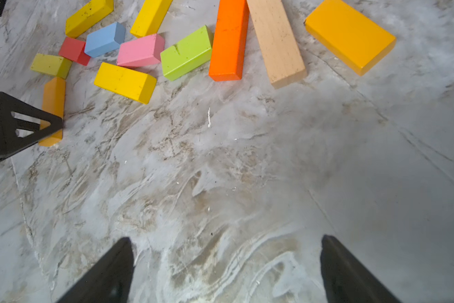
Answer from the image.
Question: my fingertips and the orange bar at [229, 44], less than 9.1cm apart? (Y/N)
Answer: N

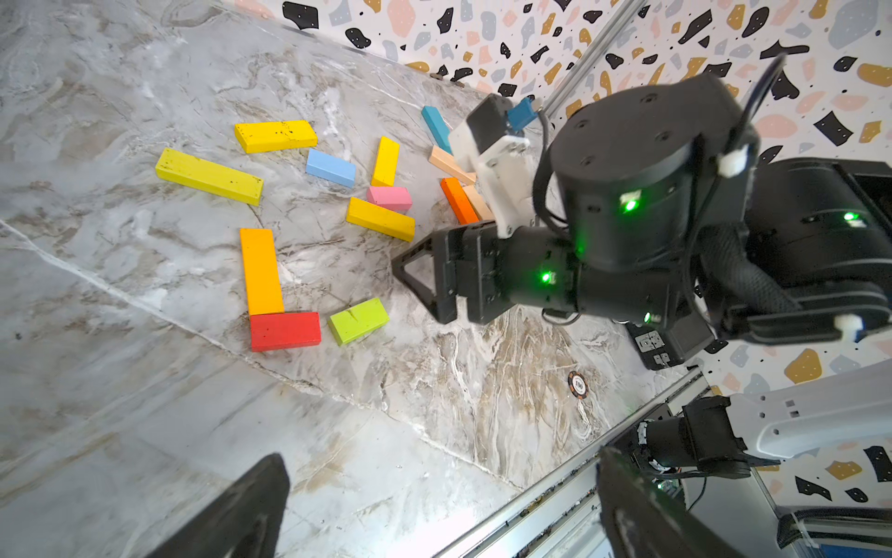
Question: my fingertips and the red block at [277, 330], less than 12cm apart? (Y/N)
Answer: N

